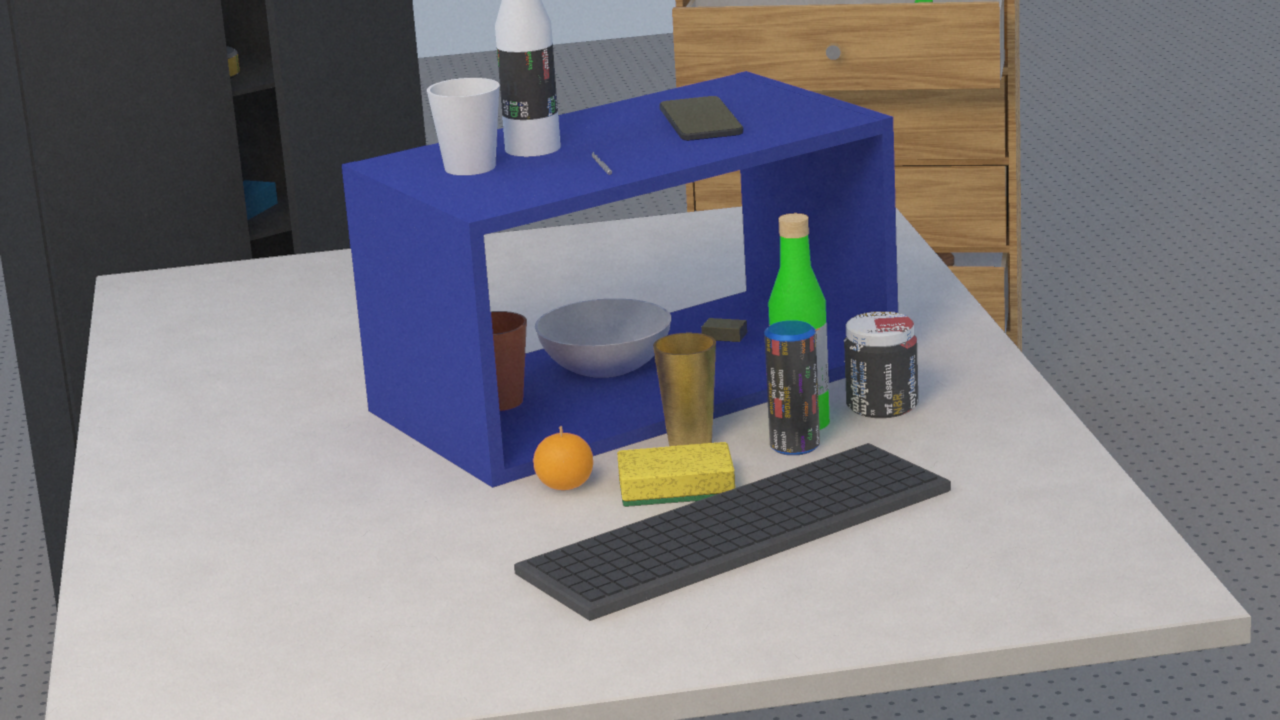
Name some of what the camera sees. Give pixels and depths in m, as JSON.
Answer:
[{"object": "can", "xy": [792, 387], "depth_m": 2.641}, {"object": "cup", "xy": [466, 123], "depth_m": 2.668}]

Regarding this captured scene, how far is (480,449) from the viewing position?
2643 millimetres

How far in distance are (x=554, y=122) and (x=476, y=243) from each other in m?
0.253

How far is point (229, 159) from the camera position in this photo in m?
3.573

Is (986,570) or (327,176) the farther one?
(327,176)

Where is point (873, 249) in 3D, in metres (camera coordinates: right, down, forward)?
(0.261, -0.124, 2.867)

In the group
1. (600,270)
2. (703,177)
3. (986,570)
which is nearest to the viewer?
(986,570)

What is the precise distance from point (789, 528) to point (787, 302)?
309mm

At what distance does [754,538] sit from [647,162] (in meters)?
0.464

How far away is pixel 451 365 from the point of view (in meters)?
2.652

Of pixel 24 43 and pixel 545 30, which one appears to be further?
pixel 24 43

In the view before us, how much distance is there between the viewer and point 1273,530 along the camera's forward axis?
158.12 inches

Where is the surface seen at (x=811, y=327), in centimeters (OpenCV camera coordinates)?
(17.7, -3.4, 264.3)

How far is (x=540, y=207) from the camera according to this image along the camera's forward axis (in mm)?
2581

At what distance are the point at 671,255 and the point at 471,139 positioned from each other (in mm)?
669

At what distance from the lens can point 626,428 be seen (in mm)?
2728

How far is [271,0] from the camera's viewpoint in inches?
135.05

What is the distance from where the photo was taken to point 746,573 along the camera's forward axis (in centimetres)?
241.8
